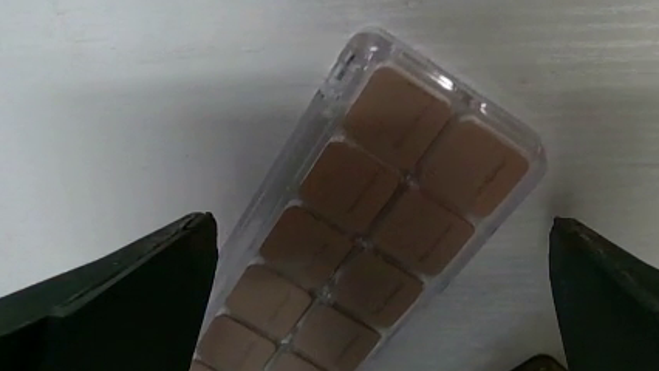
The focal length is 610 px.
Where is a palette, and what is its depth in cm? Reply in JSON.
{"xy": [401, 169], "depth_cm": 13.8}
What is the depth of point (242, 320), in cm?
16.5
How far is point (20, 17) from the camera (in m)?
0.143
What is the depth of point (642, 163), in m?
0.139
